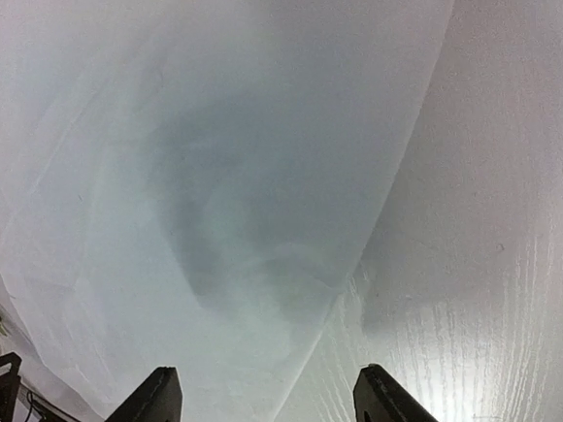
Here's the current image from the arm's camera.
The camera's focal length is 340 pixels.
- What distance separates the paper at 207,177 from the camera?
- 4.0 inches
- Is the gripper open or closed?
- The gripper is open, with a gap between its fingers.
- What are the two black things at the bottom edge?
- gripper fingers
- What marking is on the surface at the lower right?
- thin streaky grain lines
